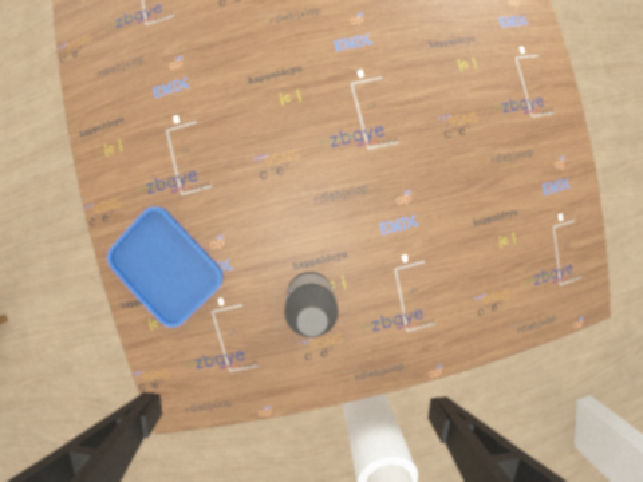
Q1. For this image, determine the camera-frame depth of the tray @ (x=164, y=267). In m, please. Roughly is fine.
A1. 0.52 m

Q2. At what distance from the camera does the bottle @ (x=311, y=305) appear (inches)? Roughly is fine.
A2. 16 in

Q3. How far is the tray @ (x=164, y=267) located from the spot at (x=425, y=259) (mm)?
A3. 335 mm

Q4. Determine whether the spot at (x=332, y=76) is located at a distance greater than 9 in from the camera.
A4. yes

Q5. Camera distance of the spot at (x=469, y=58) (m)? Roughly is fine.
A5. 0.51 m

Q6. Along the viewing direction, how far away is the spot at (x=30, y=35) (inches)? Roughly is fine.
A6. 51 in

